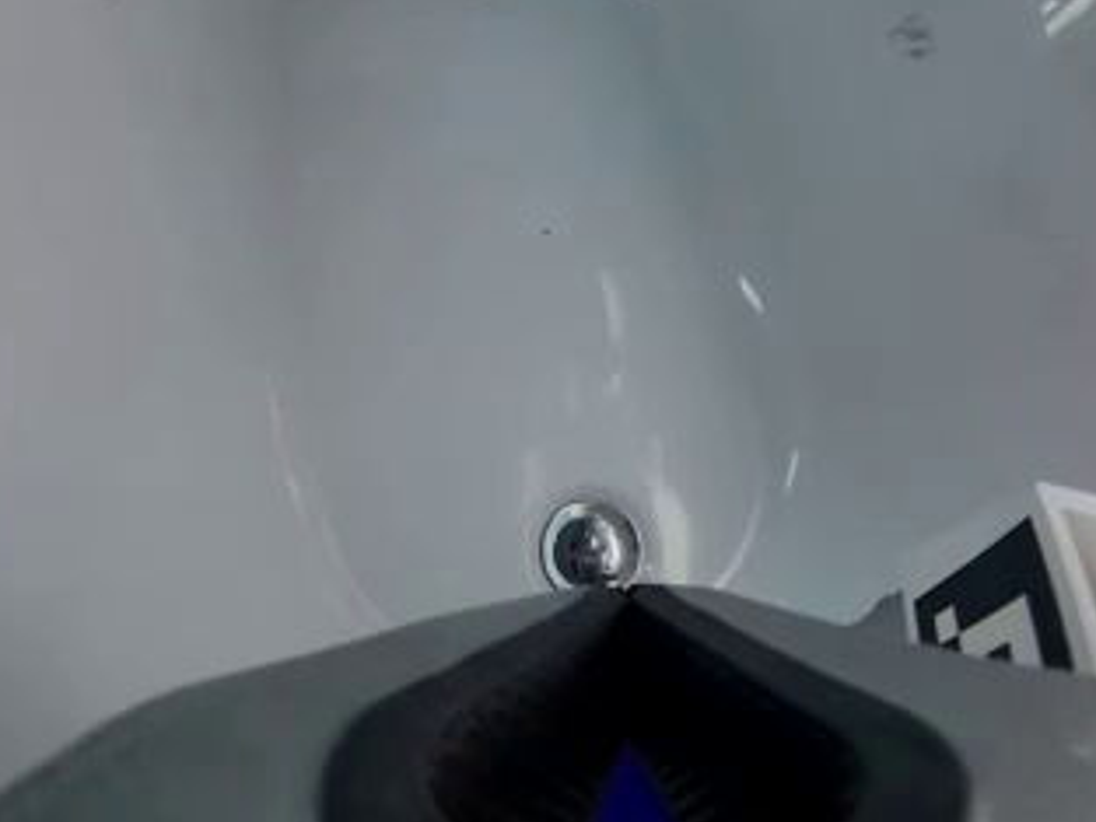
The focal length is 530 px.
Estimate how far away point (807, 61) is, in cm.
42.3
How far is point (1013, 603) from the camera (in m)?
0.10
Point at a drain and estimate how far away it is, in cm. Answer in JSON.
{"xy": [590, 543], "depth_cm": 33.0}
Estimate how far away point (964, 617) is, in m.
0.11
